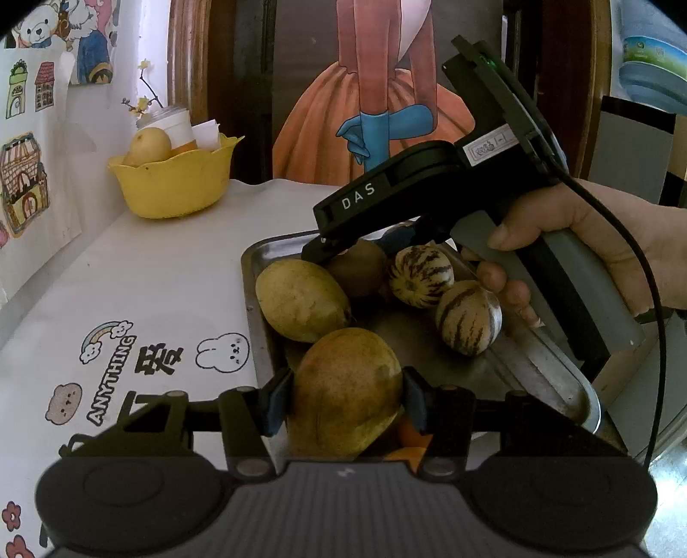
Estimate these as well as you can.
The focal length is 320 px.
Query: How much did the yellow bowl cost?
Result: Can't tell from the photo.
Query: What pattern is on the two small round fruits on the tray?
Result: They have dark stripes on a pale yellowish skin.
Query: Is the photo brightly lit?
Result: No, the lighting is rather dim, with the black gripper and dark background in shadow.
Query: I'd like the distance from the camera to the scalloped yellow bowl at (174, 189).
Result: 0.352 m
